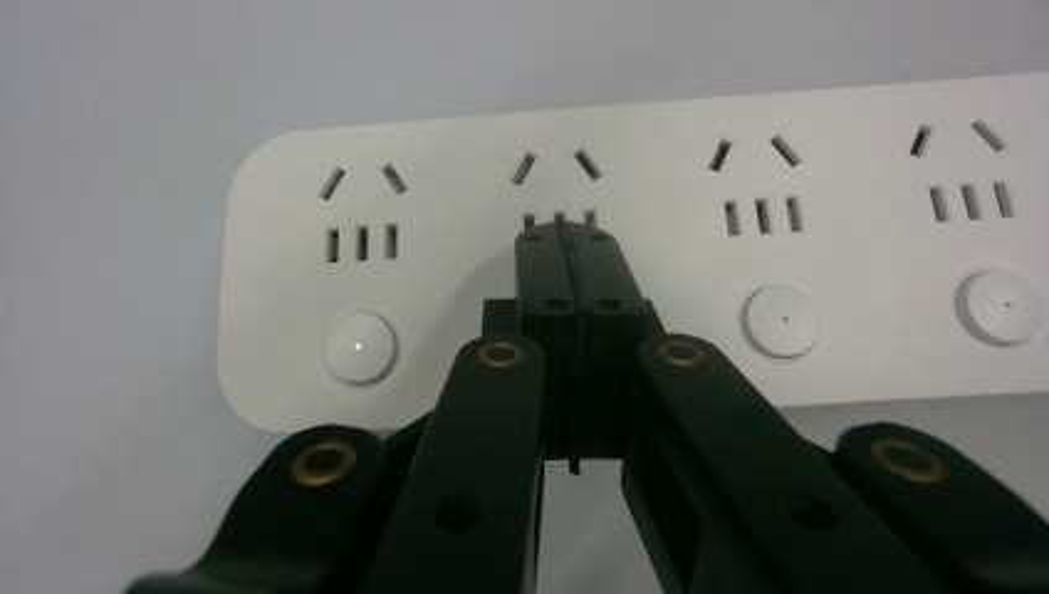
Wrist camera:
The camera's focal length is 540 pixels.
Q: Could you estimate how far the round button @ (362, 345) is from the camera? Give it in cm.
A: That's 10.8 centimeters.
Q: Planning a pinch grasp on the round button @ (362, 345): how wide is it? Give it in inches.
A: Probably around 0.6 inches.
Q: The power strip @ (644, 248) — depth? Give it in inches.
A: Maybe 4.4 inches.
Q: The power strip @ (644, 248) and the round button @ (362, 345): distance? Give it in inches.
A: Around 2.4 inches.
